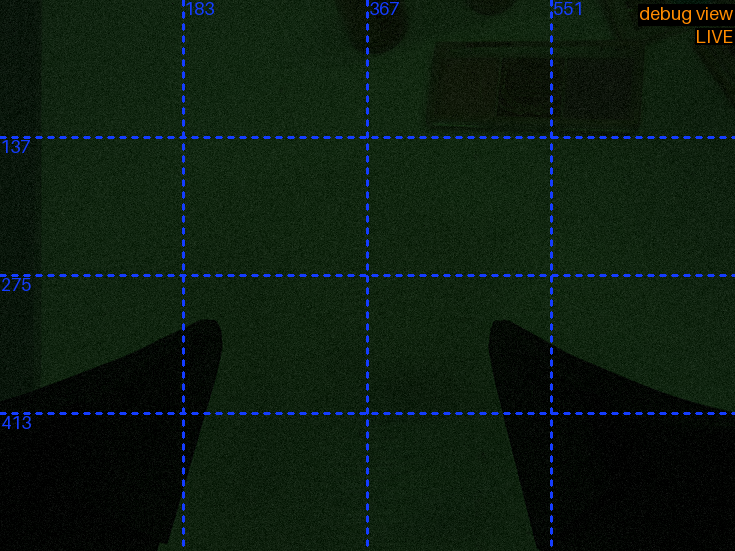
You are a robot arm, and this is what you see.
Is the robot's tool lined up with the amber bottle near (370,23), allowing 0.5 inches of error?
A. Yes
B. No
B. No

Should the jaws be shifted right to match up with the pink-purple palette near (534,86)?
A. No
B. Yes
B. Yes

